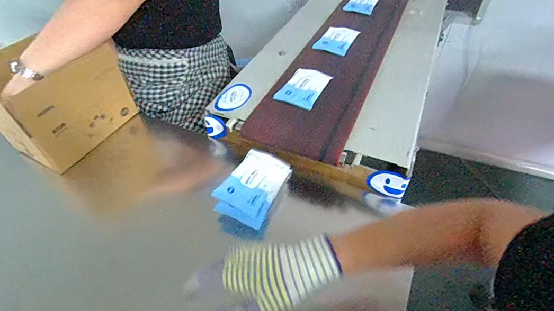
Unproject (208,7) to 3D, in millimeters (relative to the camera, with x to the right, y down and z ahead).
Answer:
(-201, -435, 943)

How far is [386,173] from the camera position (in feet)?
1.942

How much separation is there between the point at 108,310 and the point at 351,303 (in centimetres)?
64.4

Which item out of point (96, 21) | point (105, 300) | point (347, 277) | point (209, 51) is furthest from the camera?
point (209, 51)

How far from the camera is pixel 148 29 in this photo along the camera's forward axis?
881 mm

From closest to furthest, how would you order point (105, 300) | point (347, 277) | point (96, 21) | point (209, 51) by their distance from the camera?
point (347, 277), point (96, 21), point (105, 300), point (209, 51)

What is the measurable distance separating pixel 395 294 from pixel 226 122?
0.444 m

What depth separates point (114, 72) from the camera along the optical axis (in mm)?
720

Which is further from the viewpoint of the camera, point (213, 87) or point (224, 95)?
point (213, 87)

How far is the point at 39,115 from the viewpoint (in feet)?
1.953

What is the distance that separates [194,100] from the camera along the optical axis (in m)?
0.914

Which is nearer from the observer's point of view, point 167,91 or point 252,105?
point 252,105

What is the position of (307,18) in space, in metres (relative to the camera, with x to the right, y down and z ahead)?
(0.110, -0.489, 1.145)

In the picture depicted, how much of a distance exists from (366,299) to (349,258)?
0.070 metres

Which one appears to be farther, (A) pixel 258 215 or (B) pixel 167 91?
(B) pixel 167 91

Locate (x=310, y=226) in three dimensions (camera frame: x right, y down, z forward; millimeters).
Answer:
(74, 158, 712)

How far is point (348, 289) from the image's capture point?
55.3 centimetres

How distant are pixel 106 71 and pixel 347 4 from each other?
84.8 cm

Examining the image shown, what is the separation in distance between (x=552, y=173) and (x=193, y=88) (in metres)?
2.108

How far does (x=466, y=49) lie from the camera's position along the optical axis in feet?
5.617

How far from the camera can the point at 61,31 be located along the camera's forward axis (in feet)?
2.003

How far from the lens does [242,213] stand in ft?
1.811

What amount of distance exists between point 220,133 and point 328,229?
0.328 meters
